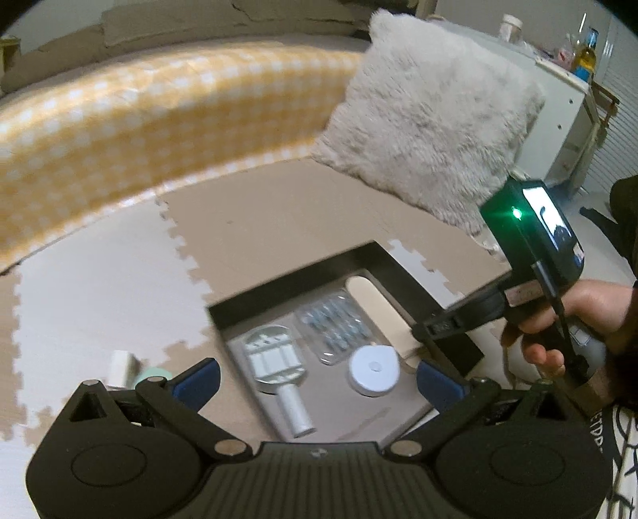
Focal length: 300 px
the point at (449, 252) depth estimate: 45.3 centimeters
relative depth the point at (478, 230) wrt the point at (282, 380): 25.1 centimeters
depth at the point at (451, 61): 35.4 centimeters
the point at (395, 344) depth (from camera): 31.0 centimeters
